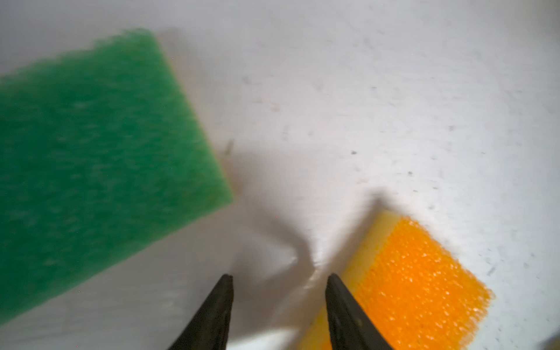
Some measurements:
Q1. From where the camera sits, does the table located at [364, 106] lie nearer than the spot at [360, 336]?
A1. No.

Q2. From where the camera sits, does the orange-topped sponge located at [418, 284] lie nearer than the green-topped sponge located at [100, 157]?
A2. No.

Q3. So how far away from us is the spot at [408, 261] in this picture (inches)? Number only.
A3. 4.0

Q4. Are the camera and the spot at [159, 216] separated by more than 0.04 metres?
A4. Yes.

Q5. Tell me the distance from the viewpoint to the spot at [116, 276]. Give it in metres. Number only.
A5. 0.087

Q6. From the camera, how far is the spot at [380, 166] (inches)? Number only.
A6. 4.4

